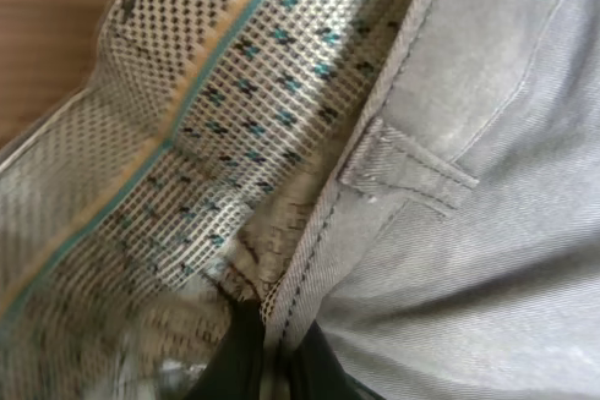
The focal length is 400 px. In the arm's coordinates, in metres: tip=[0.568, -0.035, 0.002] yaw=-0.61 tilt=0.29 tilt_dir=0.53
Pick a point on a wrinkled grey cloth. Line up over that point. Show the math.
Wrinkled grey cloth: pixel (478, 273)
Going straight down, the gripper lands at: (269, 302)
Offset right in the image ≈ 0.067 m
Offset up in the image ≈ -0.001 m
Image right, in the arm's axes = (cos(yaw), sin(yaw)) = (cos(-0.61), sin(-0.61)) = (0.820, -0.573)
Image up, in the arm's axes = (-sin(yaw), cos(yaw)) = (0.573, 0.820)
Move = offset right * image right + offset up * image up = 0.067 * (0.820, -0.573) + (-0.001) * (0.573, 0.820) = (0.054, -0.039) m
Goal = tip + move = (0.568, -0.035) + (0.054, -0.039) = (0.622, -0.074) m
Length of the move = sqrt(0.054^2 + (-0.039)^2) = 0.067 m
Already lined up (within 0.02 m)? 0.067 >= 0.02, so no
